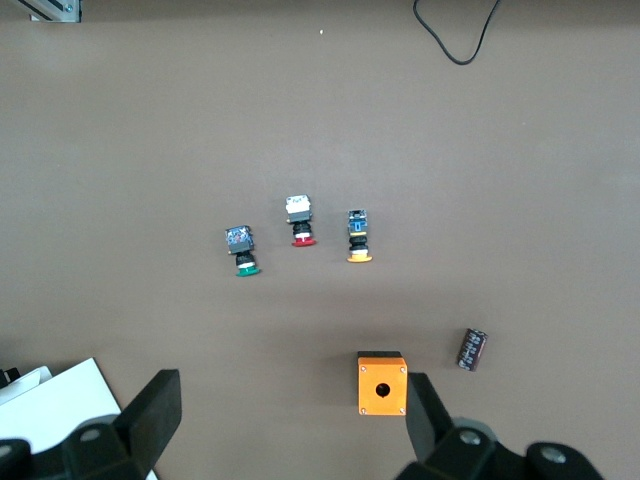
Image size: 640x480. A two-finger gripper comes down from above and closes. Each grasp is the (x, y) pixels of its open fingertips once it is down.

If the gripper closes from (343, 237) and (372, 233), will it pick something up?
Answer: Yes

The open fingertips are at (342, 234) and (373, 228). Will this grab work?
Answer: Yes

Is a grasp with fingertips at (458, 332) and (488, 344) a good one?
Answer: Yes

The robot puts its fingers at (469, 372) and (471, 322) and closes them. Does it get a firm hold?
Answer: Yes

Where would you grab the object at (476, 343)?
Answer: [[450, 340], [489, 355]]

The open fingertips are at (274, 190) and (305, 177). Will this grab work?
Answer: No

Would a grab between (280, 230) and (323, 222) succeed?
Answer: Yes

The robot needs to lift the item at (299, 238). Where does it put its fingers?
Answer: [[283, 223], [318, 218]]

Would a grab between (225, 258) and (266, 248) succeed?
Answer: Yes

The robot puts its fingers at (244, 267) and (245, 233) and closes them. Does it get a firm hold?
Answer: No

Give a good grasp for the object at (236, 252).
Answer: [[239, 223], [249, 277]]

